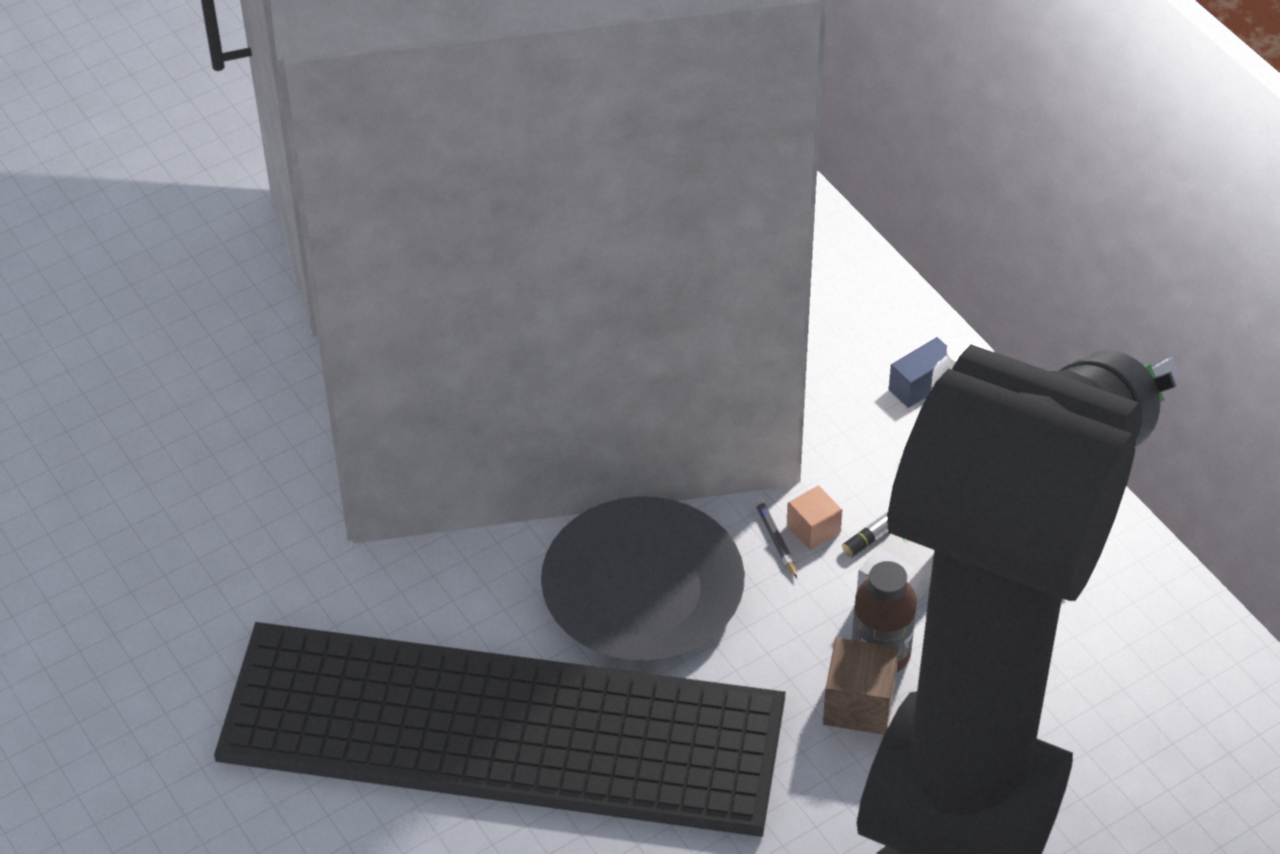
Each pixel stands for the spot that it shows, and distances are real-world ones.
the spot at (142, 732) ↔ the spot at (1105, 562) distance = 0.8 metres.
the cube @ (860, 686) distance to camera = 2.2 metres.
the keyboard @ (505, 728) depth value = 2.2 metres.
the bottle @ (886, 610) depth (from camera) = 2.2 metres.
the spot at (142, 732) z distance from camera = 2.3 metres.
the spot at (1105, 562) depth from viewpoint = 2.3 metres.
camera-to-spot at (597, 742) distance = 2.2 metres.
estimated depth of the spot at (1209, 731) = 2.2 metres.
